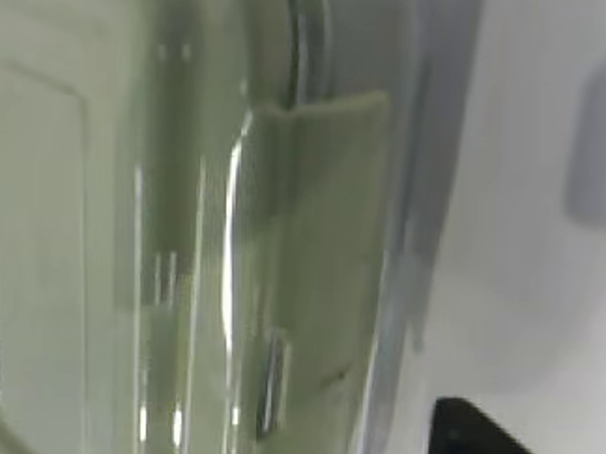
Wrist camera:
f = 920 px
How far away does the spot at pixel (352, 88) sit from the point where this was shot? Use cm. Close to 12 cm.
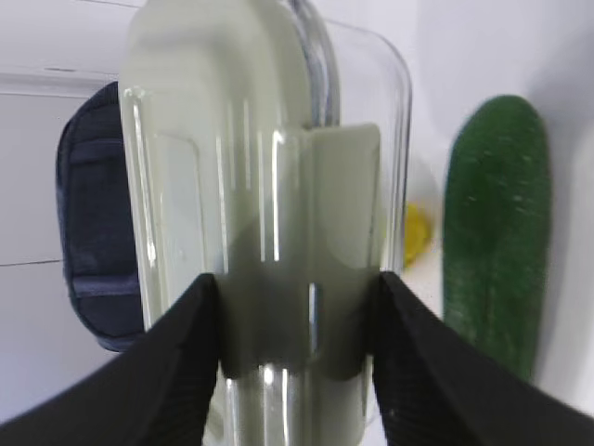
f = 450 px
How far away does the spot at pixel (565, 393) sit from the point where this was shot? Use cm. Close to 19 cm.
